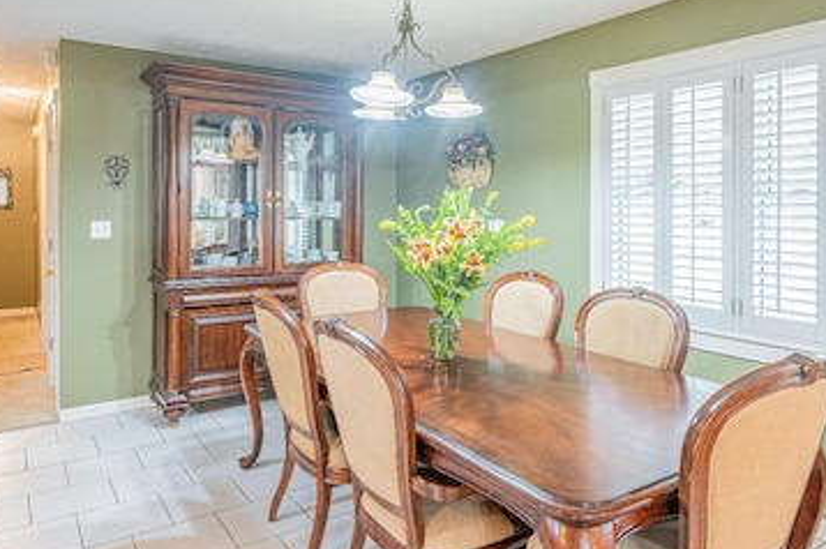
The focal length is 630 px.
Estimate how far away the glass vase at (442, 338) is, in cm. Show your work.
Endpoints: (445, 315), (443, 363)
Actual span ≈ 18.4 cm
Span in pixels = √((445 − 443)² + (363 − 315)²) = 48 px
Distance = focal length × actual span ÷ span in pixels = 630 × 18.4 ÷ 48 = 241.5 cm
